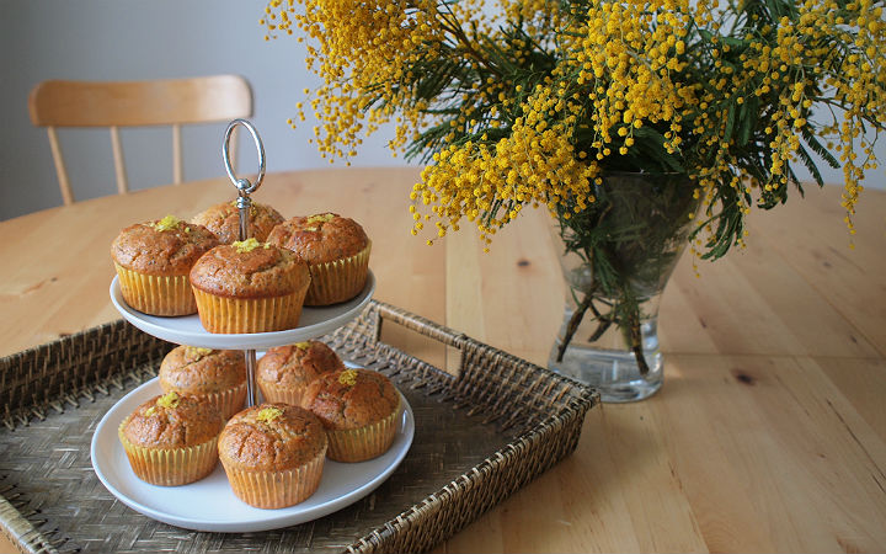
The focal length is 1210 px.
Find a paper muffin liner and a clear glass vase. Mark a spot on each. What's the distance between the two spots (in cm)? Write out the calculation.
Paper muffin liner: pixel (249, 312), depth ~ 82.6 cm
Clear glass vase: pixel (619, 282), depth ~ 97.0 cm
Gap in the image plane ~ 27.4 cm
Depth gap = 97.0 - 82.6 = 14.4 cm
Total distance = sqrt(gap in the image plane**2 + depth gap**2) = sqrt(27.4**2 + 14.4**2) = 31.0 cm
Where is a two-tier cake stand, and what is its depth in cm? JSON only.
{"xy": [214, 489], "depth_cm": 84.3}
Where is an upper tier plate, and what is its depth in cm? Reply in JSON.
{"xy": [244, 340], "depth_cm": 79.5}
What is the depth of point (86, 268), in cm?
121.5
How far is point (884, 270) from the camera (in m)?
1.305
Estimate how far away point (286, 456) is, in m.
0.813
